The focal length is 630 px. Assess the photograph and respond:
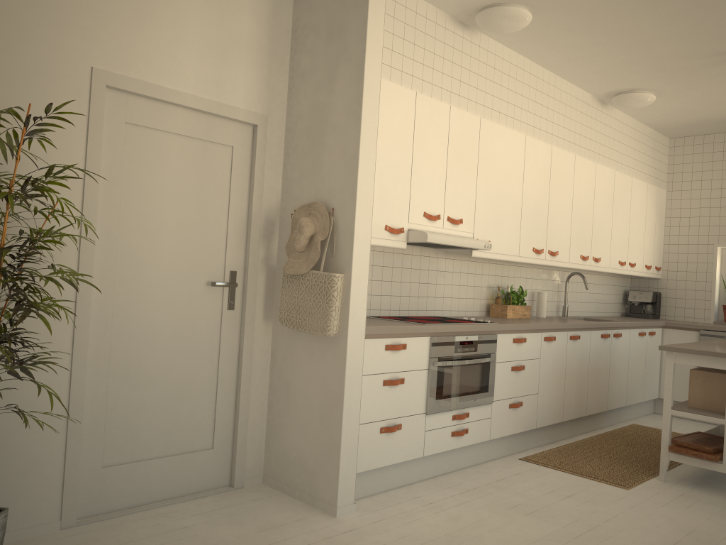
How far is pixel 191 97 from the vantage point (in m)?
3.11

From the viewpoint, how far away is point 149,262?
3037 millimetres

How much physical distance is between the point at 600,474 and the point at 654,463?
0.62 m

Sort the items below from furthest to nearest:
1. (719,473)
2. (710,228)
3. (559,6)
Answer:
(710,228)
(719,473)
(559,6)

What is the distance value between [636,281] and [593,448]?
115 inches

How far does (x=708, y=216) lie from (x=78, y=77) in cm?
615

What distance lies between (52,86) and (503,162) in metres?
2.99

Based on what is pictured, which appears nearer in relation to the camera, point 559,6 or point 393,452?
point 393,452

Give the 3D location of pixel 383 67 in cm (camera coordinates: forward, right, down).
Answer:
(362, 12, -116)

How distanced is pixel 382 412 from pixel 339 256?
0.89 metres

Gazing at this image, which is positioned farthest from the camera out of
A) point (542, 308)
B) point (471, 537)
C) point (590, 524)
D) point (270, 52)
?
point (542, 308)

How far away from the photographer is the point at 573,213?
5322mm

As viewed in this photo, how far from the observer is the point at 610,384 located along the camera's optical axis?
5.42m

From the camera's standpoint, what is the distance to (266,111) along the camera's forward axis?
11.3 feet

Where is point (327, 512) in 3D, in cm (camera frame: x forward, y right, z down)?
(312, -18, 121)

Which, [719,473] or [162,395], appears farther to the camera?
[719,473]

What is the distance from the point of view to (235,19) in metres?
3.29

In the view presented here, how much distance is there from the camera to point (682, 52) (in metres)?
4.42

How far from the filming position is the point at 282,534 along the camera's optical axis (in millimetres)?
2839

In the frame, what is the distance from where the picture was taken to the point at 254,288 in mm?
3423

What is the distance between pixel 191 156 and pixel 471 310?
257 centimetres

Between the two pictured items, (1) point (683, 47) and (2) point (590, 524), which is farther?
(1) point (683, 47)

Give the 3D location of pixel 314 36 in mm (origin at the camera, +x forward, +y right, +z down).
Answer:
(3405, -263, -1252)
